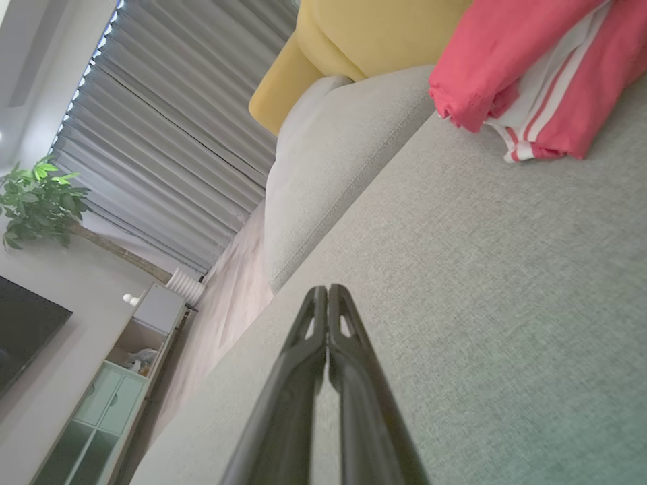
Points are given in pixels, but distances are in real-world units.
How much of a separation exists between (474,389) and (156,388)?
118.14 inches

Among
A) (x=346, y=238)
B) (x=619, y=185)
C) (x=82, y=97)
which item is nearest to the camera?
(x=619, y=185)

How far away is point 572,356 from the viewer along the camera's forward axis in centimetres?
12.6

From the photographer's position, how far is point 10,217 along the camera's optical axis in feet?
8.876

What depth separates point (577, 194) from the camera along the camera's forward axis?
0.165m

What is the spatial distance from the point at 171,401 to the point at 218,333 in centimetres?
55.5

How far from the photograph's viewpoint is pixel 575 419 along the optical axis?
0.113 metres

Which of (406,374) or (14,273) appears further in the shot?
(14,273)

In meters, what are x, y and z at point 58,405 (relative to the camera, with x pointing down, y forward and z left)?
(1.047, 2.002, 1.707)

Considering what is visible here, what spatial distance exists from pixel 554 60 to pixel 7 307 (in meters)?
3.088

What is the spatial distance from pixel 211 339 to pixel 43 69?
9.880ft

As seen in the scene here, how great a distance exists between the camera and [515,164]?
0.211m

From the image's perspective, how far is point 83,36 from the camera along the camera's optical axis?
9.787ft

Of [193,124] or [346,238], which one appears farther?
[193,124]

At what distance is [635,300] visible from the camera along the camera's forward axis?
0.120m

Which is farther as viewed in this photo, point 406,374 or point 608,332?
point 406,374

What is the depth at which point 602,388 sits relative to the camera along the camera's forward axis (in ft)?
0.369

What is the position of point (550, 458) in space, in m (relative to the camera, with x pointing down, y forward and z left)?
(0.079, 0.112, -0.083)

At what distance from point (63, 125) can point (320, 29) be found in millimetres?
3148

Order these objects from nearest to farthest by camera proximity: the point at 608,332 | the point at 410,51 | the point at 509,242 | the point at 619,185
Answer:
the point at 608,332
the point at 619,185
the point at 509,242
the point at 410,51

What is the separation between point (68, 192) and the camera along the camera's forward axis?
9.519 ft

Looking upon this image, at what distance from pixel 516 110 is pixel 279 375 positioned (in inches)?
8.44

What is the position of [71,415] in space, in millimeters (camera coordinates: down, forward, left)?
(968, 1742, 1411)
